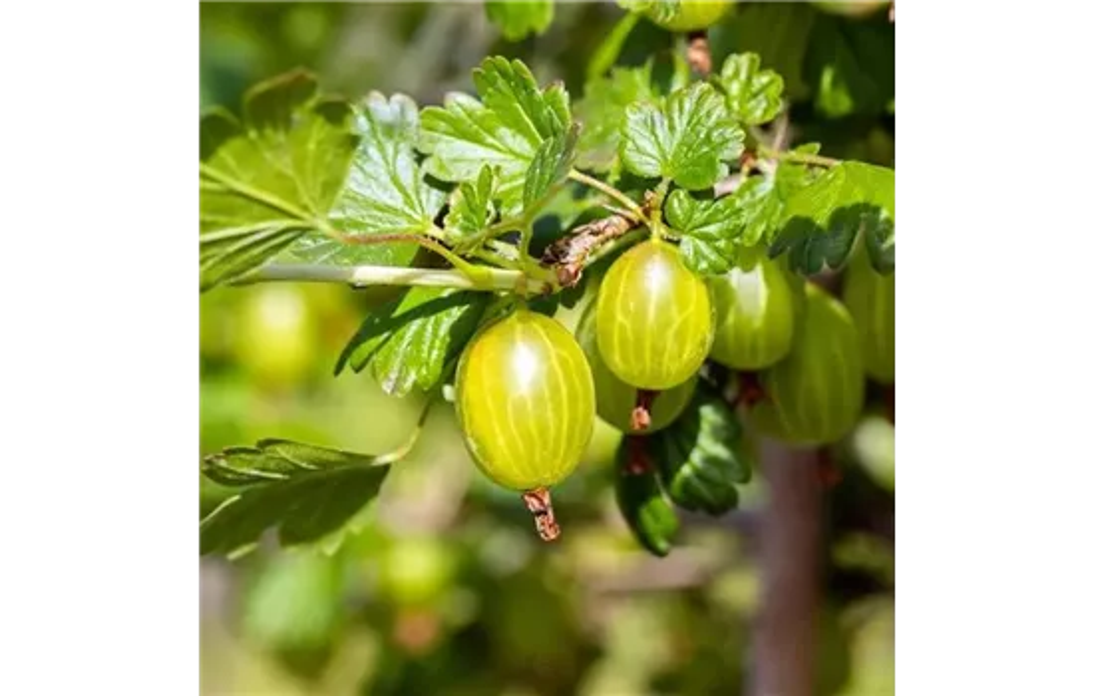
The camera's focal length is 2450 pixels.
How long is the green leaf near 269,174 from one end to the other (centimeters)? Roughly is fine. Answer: 3
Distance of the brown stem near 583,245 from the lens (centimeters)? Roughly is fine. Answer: 29
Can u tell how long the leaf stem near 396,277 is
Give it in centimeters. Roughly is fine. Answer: 4
